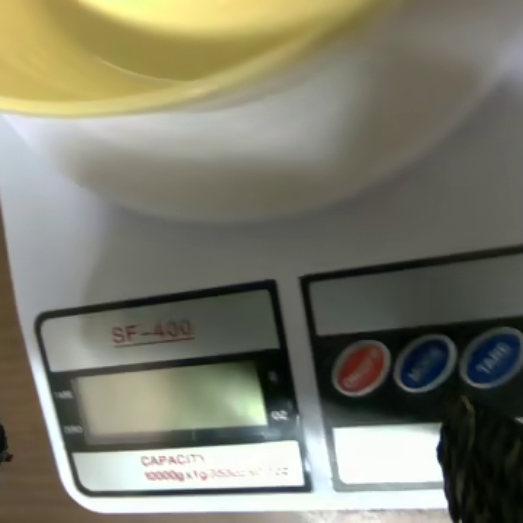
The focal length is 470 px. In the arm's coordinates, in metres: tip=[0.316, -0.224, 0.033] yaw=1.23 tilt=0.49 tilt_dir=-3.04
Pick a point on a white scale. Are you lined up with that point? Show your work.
White scale: pixel (254, 347)
Going straight down, the gripper lands at: (239, 394)
Gap right in the picture ≈ 0.004 m
Gap up in the picture ≈ 0.012 m
Picture right, in the arm's axes = (cos(yaw), sin(yaw)) = (cos(1.23), sin(1.23)) = (0.334, 0.942)
Picture up, in the arm's axes = (-sin(yaw), cos(yaw)) = (-0.942, 0.334)
Move = gap right × picture right + gap up × picture up = 0.004 × (0.334, 0.942) + 0.012 × (-0.942, 0.334) = (-0.010, 0.008) m
Goal = tip + move = (0.316, -0.224) + (-0.010, 0.008) = (0.306, -0.216) m
Length of the move = √((-0.010)² + 0.008²) = 0.013 m
Lined up (within 0.02 m)? 0.013 < 0.02, so yes
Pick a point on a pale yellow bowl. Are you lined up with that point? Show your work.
Pale yellow bowl: pixel (38, 57)
Going straight down, the gripper lands at: (239, 394)
Gap right in the picture ≈ -0.031 m
Gap up in the picture ≈ 0.071 m
Picture right, in the arm's axes = (cos(yaw), sin(yaw)) = (cos(1.23), sin(1.23)) = (0.334, 0.942)
Picture up, in the arm's axes = (-sin(yaw), cos(yaw)) = (-0.942, 0.334)
Move = gap right × picture right + gap up × picture up = -0.031 × (0.334, 0.942) + 0.071 × (-0.942, 0.334) = (-0.077, -0.005) m
Goal = tip + move = (0.316, -0.224) + (-0.077, -0.005) = (0.239, -0.229) m
Length of the move = √((-0.077)² + (-0.005)²) = 0.077 m
Lined up (within 0.02 m)? 0.077 ≥ 0.02, so no
